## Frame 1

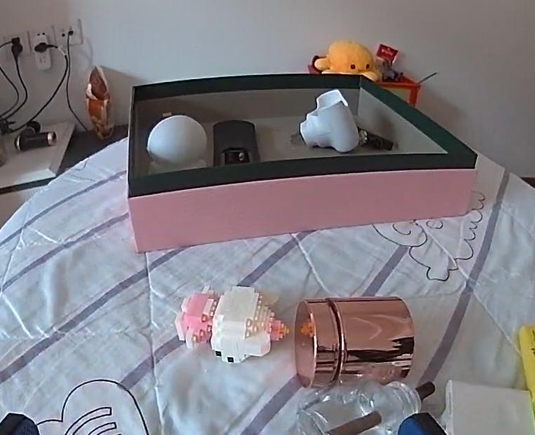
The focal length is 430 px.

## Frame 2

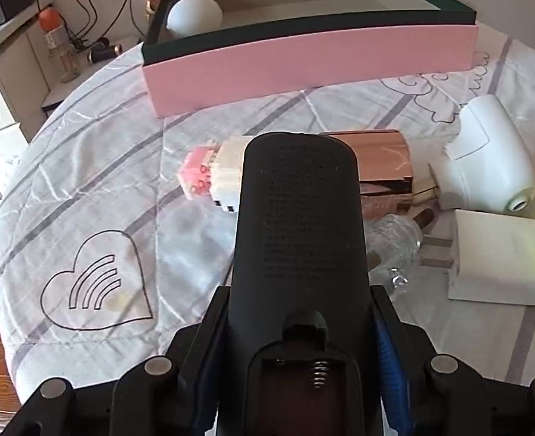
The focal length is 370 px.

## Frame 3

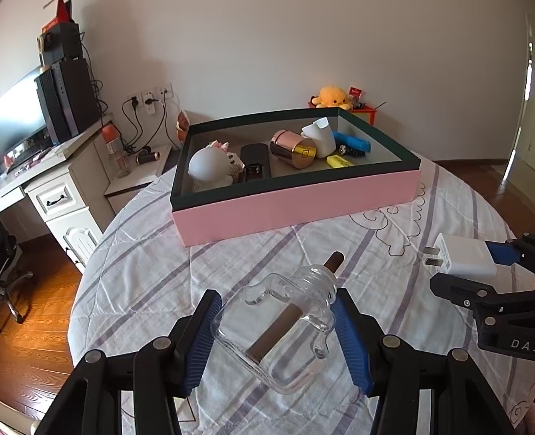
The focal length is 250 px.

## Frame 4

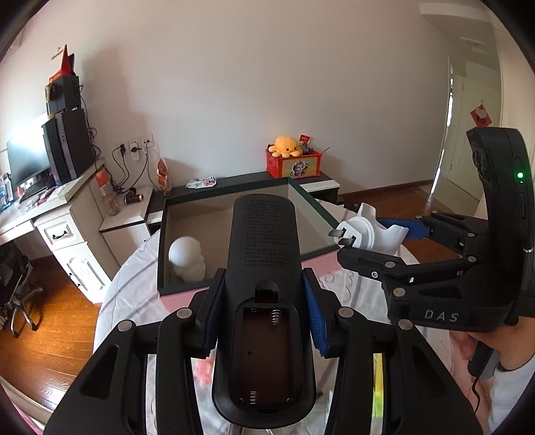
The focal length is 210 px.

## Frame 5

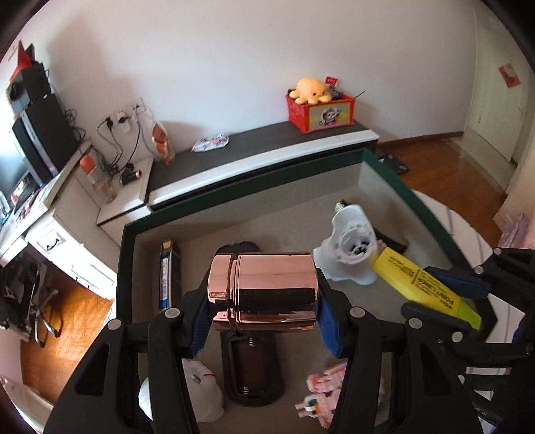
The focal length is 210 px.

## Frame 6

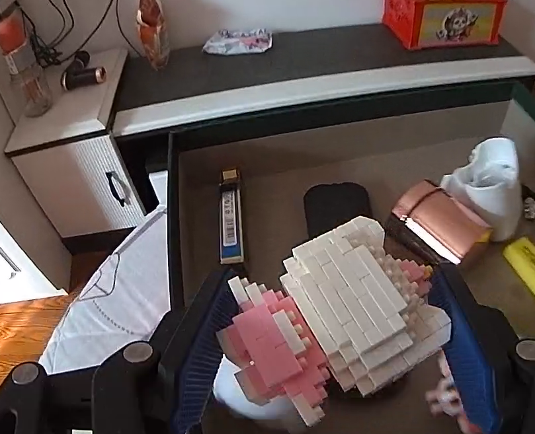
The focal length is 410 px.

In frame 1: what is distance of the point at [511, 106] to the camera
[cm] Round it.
Close to 173cm.
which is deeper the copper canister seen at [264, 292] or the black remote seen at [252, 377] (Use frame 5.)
The black remote sits farther back.
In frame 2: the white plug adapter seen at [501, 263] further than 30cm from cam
no
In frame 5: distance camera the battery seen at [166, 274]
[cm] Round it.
That's 18cm.
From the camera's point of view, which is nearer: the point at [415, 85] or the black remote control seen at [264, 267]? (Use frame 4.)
The black remote control seen at [264, 267].
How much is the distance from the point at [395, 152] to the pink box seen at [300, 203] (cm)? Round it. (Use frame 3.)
Estimated: 16cm.
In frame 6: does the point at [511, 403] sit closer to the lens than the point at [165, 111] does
yes
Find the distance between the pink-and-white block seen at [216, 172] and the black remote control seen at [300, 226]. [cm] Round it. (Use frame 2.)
About 8cm.
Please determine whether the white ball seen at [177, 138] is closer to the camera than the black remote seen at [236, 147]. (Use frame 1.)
yes
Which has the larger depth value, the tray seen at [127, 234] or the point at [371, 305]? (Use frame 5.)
Looks like the tray seen at [127, 234].
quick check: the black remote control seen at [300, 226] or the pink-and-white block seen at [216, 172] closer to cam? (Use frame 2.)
The black remote control sits closer.
